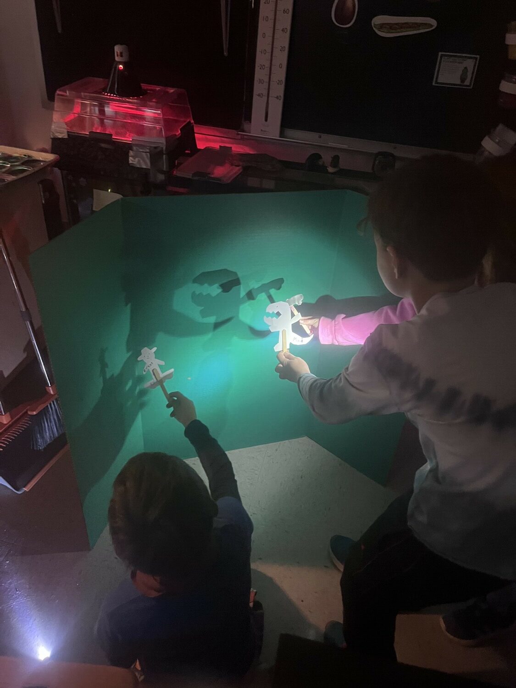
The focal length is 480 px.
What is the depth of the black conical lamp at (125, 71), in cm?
134.5
